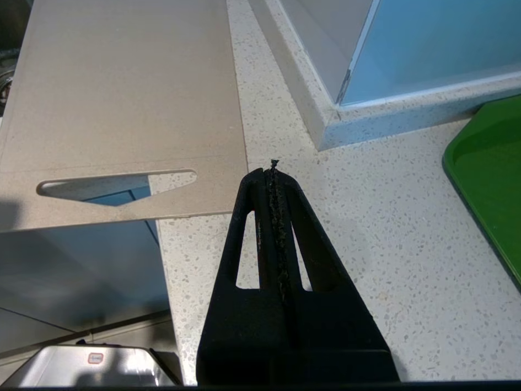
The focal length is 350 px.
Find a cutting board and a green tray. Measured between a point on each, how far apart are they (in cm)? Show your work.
Cutting board: pixel (124, 107), depth ~ 37.6 cm
Green tray: pixel (516, 153), depth ~ 35.6 cm
Difference in the image plane ~ 40.8 cm
Depth difference = 37.6 - 35.6 = 2.0 cm
Total distance = sqrt(difference in the image plane**2 + depth difference**2) = sqrt(40.8**2 + 2.0**2) = 40.8 cm
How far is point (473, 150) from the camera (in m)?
0.354
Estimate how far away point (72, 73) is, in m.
0.397
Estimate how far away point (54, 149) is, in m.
0.351
